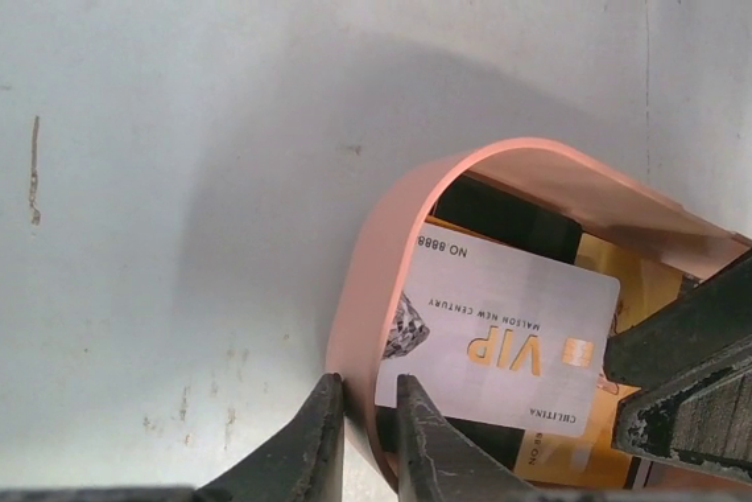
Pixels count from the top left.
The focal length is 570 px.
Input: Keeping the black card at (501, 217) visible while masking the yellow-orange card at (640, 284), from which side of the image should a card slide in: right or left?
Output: right
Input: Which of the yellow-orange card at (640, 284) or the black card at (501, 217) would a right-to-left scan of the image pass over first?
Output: the yellow-orange card
